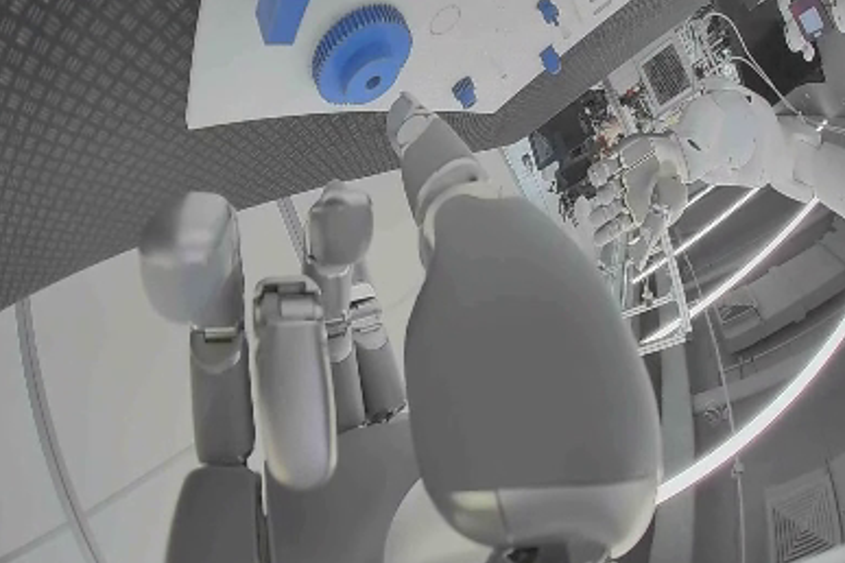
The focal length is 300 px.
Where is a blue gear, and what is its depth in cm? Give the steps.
Position in the image: (361, 55)
Endpoints: (323, 96), (400, 18)
Apparent size = sqrt((400 - 323)^2 + (96 - 18)^2) = 110 px
Physical size ≈ 5.7 cm
Depth = focal length * physical size / apparent size = 300 * 5.7 / 110 = 15.5 cm
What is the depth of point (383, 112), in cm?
26.7
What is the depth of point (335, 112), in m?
0.215
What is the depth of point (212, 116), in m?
0.140
